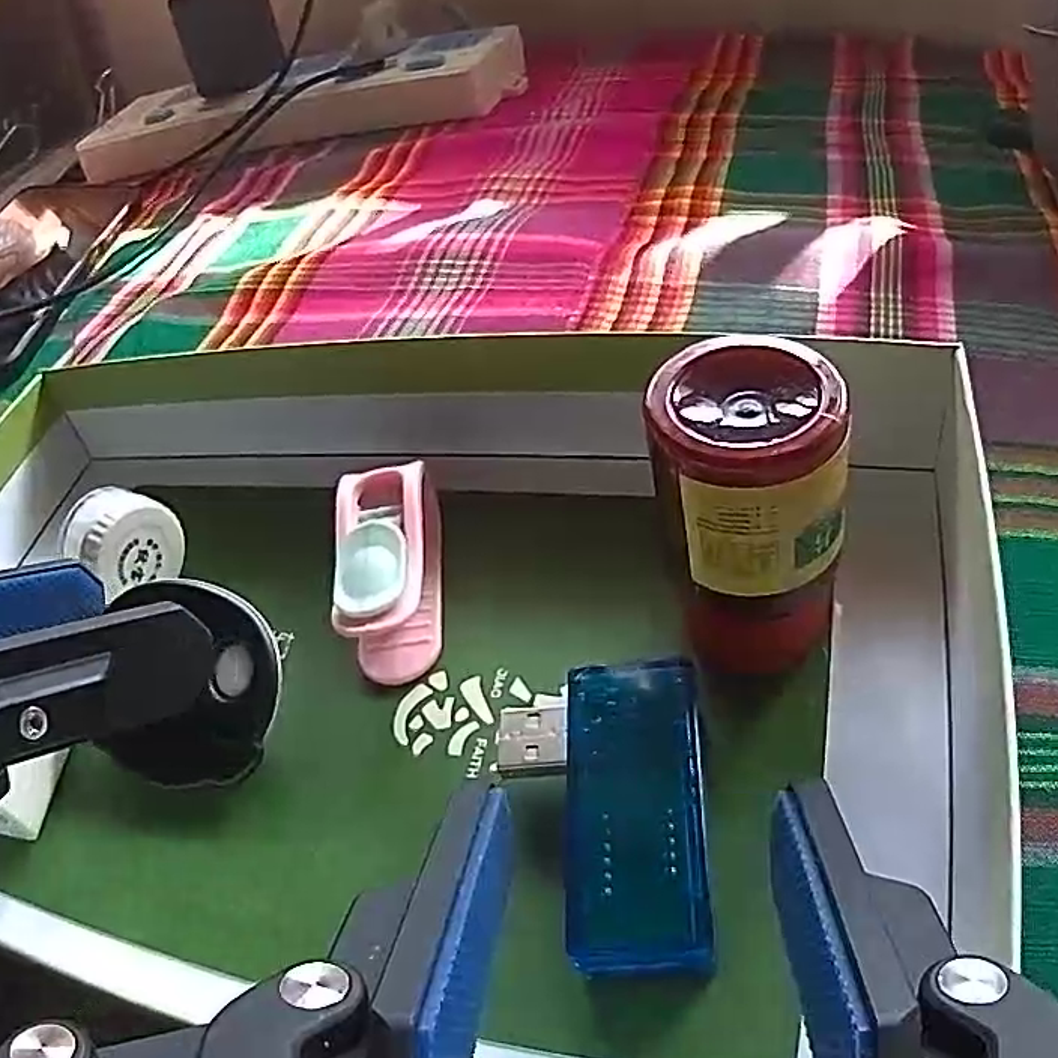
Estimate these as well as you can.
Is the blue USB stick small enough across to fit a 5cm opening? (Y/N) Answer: Y
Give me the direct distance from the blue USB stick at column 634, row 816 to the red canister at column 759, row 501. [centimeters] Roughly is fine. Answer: around 5cm
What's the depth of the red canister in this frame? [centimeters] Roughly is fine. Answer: around 13cm
